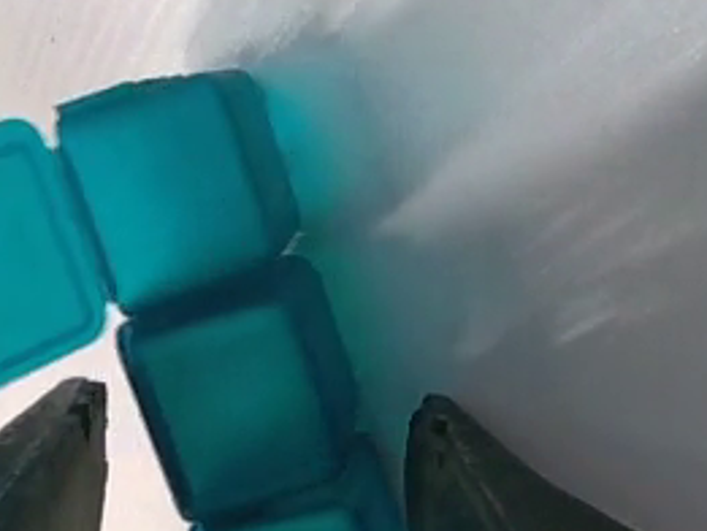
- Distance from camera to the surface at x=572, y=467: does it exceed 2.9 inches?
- Yes.
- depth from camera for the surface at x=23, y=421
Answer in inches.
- 5.0 inches.
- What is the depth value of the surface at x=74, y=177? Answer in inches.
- 4.9 inches.
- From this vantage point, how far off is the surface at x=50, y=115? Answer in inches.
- 8.2 inches.
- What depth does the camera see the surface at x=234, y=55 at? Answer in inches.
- 6.2 inches.
